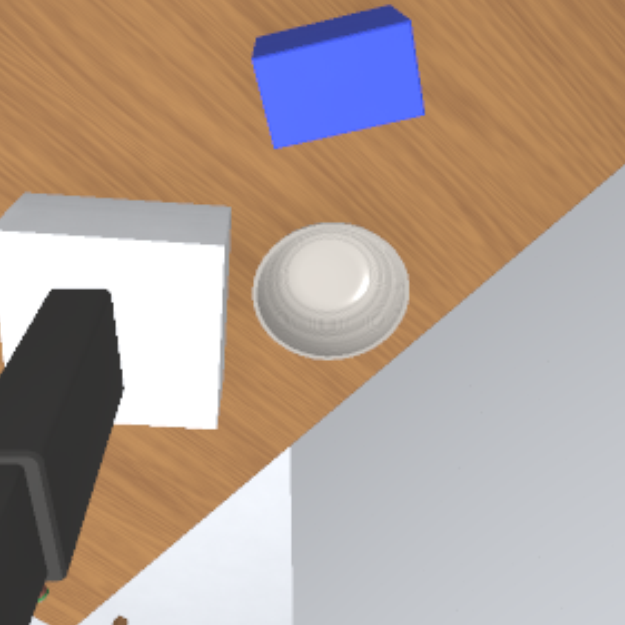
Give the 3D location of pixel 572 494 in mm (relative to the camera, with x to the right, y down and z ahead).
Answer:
(269, 185, 750)

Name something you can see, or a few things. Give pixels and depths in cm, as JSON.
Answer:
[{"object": "box", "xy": [147, 288], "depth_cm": 42.1}, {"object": "block", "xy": [339, 76], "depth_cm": 34.4}, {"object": "bowl", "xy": [330, 290], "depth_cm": 49.7}]

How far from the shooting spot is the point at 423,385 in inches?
41.54

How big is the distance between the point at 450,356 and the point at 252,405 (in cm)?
55.4

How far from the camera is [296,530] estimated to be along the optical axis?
1.09m

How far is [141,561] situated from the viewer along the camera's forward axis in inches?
25.40

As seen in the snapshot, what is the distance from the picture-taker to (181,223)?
16.91 inches

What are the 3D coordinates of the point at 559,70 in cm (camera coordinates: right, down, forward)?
(15.8, -15.7, 42.2)

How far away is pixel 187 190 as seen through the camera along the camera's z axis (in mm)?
454

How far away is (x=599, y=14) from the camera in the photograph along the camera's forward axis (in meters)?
0.41

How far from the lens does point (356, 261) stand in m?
0.48

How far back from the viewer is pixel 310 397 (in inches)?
21.76
